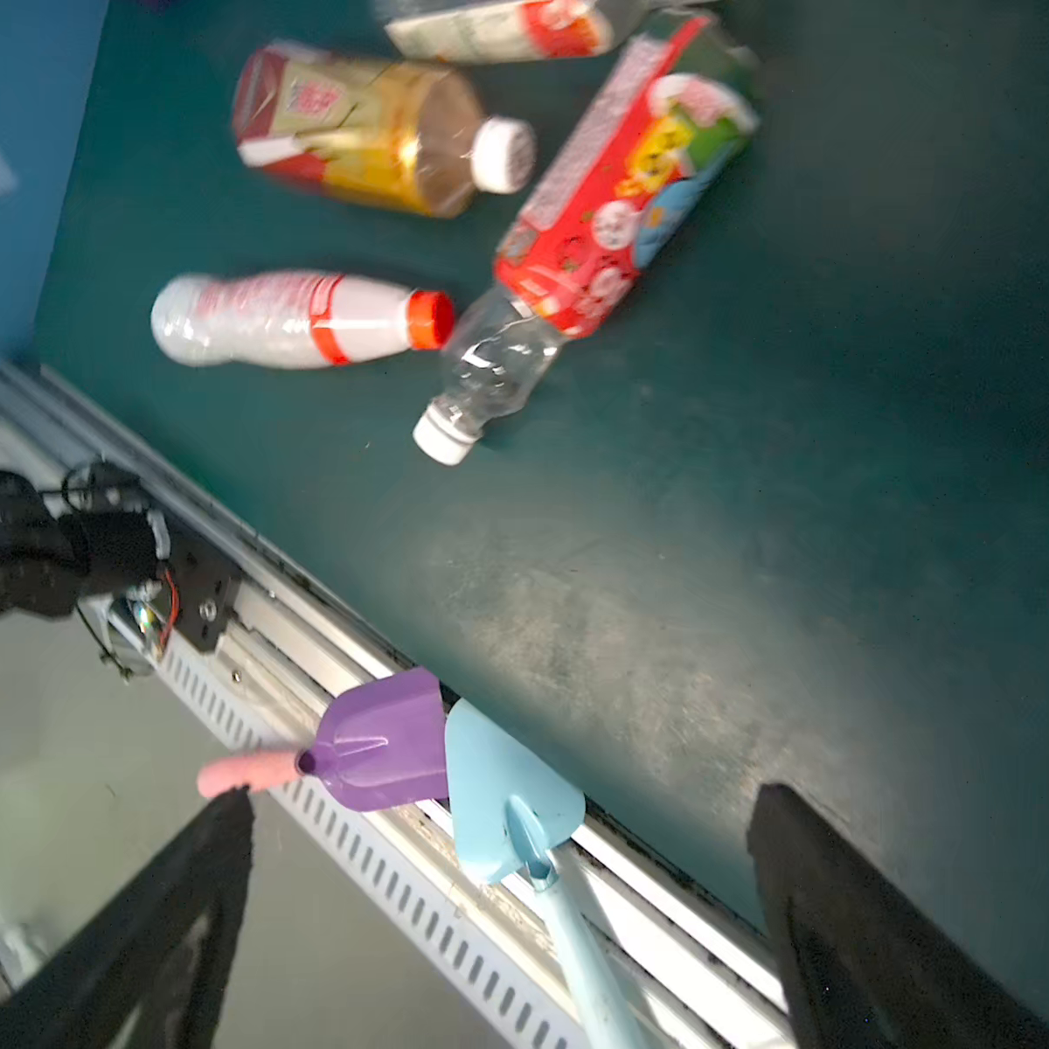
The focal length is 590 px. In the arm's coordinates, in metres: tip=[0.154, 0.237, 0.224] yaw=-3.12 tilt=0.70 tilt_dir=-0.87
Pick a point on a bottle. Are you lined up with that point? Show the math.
Bottle: at (378, 133)
Where the gripper would land if lowered vertically: (692, 617)
Gap right in the image ≈ -0.140 m
Gap up in the image ≈ 0.232 m
Image right, in the arm's axes = (cos(yaw), sin(yaw)) = (cos(-3.12), sin(-3.12)) = (-1.000, -0.022)
Image up, in the arm's axes = (-sin(yaw), cos(yaw)) = (0.022, -1.000)
Move = gap right × image right + gap up × image up = -0.140 × (-1.000, -0.022) + 0.232 × (0.022, -1.000) = (0.145, -0.229) m
Target = tip + move = (0.154, 0.237) + (0.145, -0.229) = (0.299, 0.008) m
Length of the move = √(0.145² + (-0.229)²) = 0.271 m
Lined up (within 0.02 m)? 0.271 ≥ 0.02, so no
